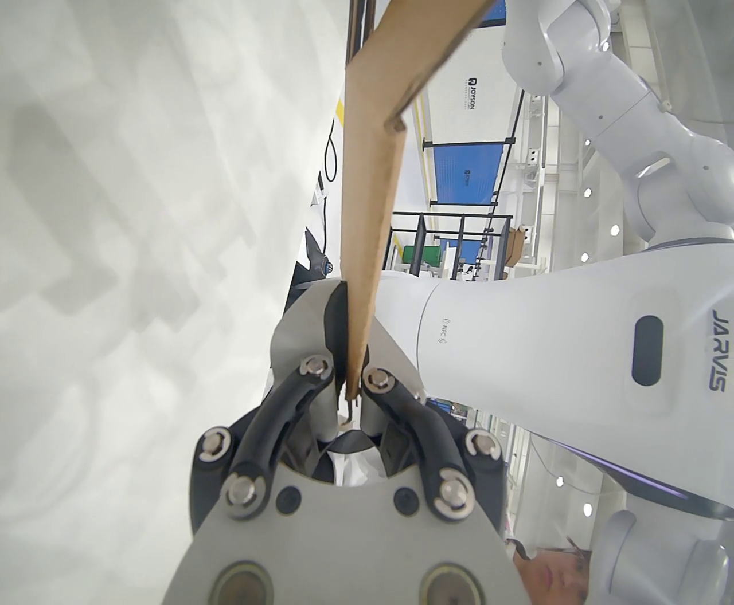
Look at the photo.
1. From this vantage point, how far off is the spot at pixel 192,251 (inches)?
8.9 inches
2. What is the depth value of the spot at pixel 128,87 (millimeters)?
158 millimeters
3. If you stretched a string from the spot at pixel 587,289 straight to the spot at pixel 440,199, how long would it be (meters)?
4.248 meters
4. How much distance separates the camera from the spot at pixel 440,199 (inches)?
161.8 inches
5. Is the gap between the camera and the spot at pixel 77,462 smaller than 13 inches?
Yes
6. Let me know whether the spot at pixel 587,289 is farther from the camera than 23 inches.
No
